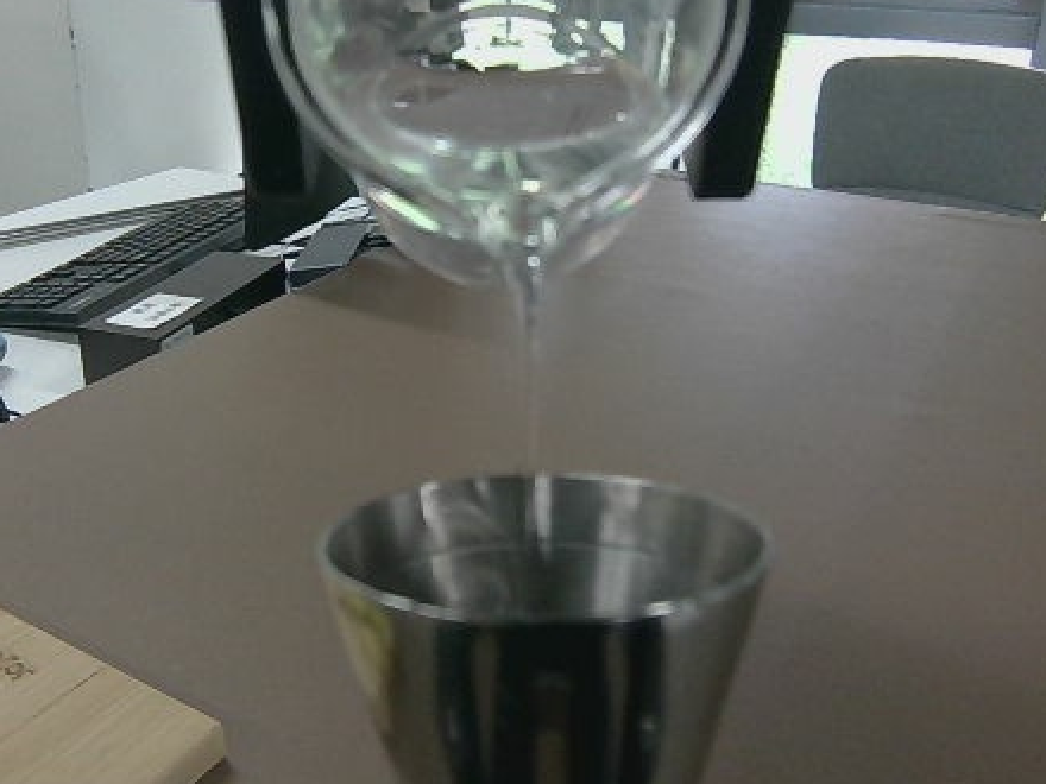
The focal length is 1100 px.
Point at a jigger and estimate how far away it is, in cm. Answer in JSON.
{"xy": [543, 626], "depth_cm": 9.9}
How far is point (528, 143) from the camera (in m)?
0.12
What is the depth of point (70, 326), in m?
1.06
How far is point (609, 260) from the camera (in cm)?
100.1
